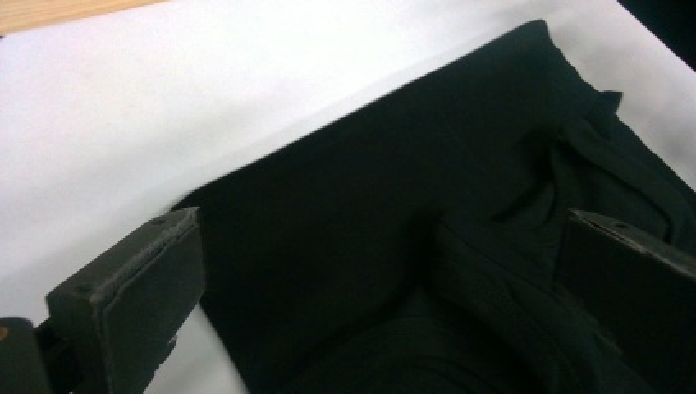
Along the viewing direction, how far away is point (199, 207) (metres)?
0.168 meters

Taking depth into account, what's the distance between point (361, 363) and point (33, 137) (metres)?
0.182 meters

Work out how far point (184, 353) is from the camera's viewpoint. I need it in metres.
0.145 meters

